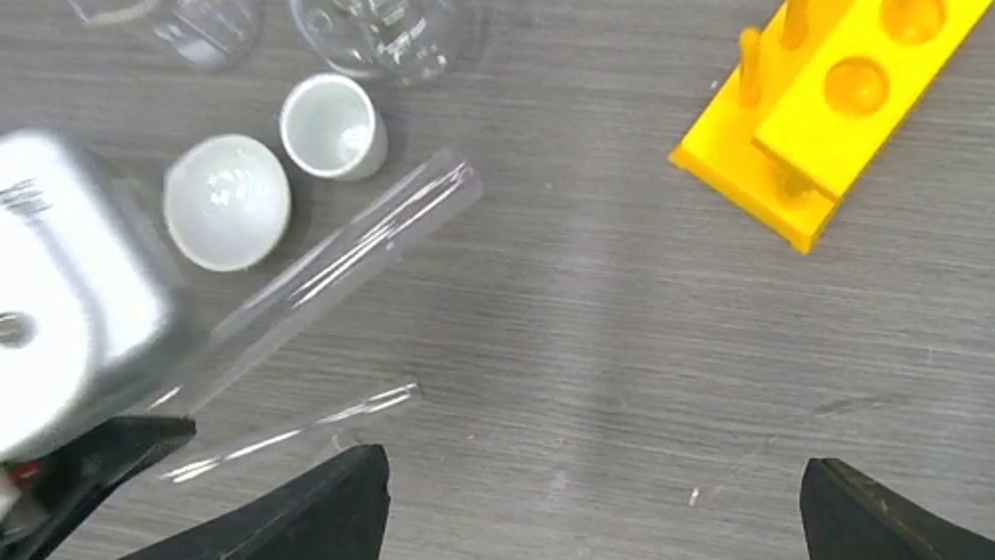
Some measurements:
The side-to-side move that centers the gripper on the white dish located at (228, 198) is 0.18 metres to the left.
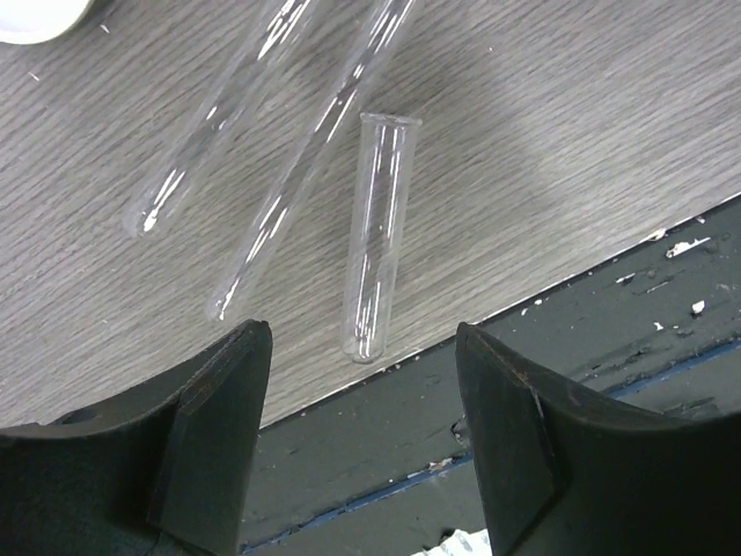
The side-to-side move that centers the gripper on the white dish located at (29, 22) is 0.11 metres to the left.
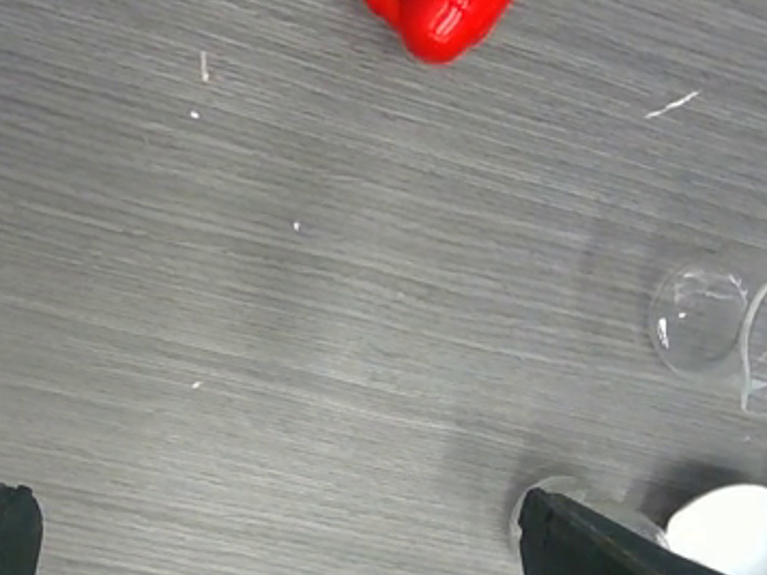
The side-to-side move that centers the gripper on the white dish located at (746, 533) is 0.20 metres to the right.
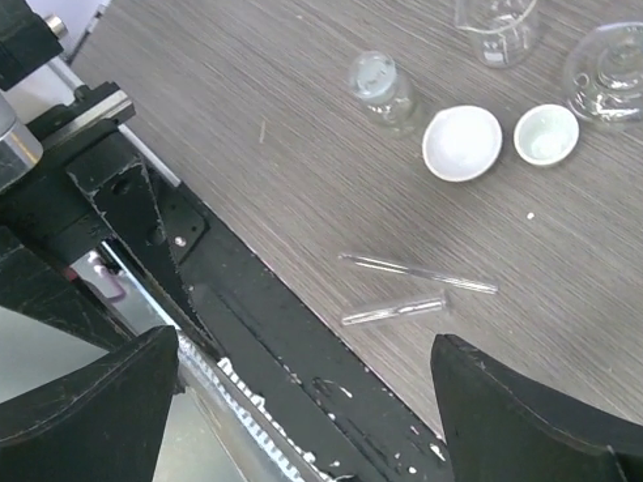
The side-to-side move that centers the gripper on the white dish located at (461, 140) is 0.13 metres to the right.
